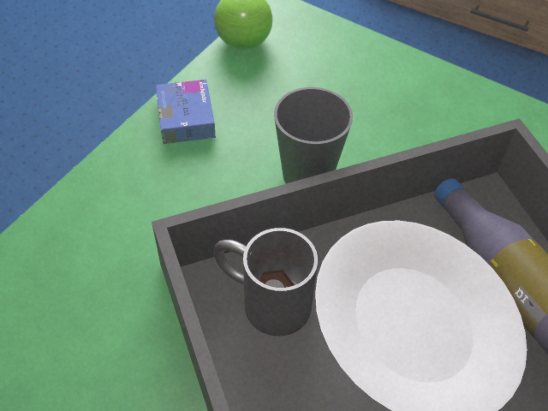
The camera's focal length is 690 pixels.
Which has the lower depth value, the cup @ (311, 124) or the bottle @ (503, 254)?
The bottle.

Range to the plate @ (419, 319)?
Around 0.607m.

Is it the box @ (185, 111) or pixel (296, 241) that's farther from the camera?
The box @ (185, 111).

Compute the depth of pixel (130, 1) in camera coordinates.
Around 1.986m.

